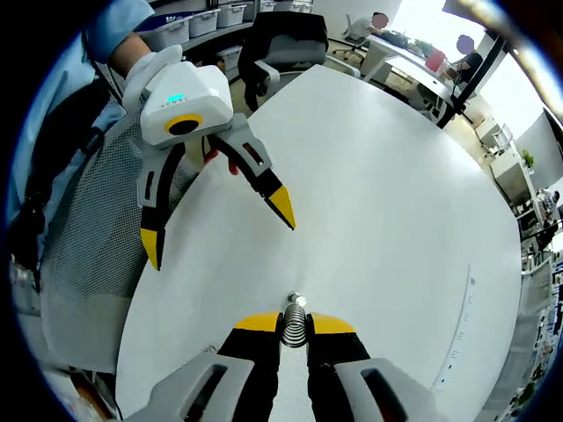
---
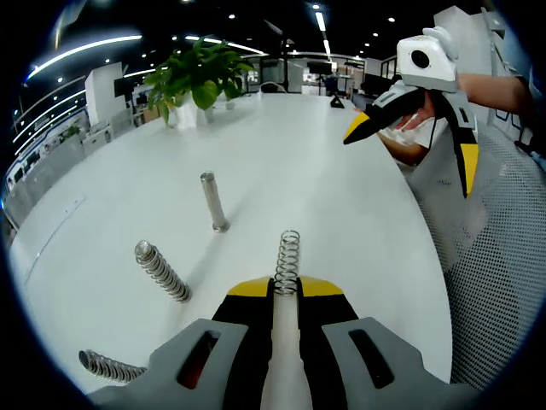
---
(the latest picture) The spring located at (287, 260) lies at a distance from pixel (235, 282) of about 45 mm.
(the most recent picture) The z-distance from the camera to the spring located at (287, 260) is 140 mm.
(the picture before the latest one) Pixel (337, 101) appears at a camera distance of 374 mm.
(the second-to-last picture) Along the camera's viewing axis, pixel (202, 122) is 110 mm out.
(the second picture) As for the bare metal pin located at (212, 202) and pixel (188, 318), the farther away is the bare metal pin located at (212, 202).
